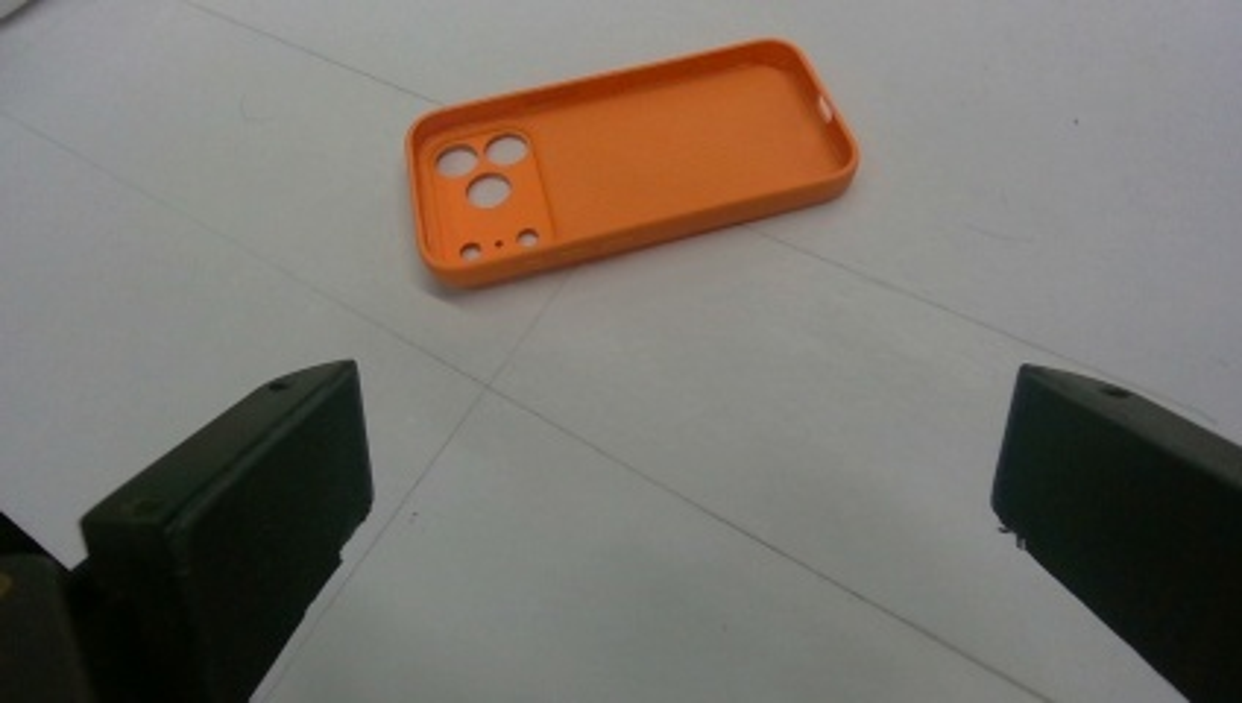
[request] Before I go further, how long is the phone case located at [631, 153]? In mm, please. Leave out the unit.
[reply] 159
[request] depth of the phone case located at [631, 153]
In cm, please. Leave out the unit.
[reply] 23.8
